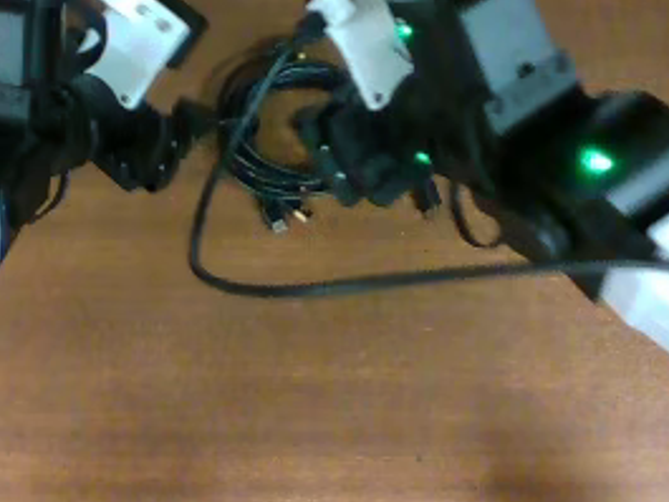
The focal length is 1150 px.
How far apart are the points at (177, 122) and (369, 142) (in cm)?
17.0
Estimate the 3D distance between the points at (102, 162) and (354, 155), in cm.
20.7
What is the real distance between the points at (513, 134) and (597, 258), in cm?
7.2
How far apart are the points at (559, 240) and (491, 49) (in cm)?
9.0
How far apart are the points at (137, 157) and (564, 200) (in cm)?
34.2
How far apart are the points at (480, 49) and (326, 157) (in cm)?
16.4
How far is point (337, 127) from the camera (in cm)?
63.0
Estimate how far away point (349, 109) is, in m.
0.631
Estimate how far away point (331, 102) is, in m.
0.646
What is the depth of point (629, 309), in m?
0.491
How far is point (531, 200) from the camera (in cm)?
49.6
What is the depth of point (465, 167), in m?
0.573
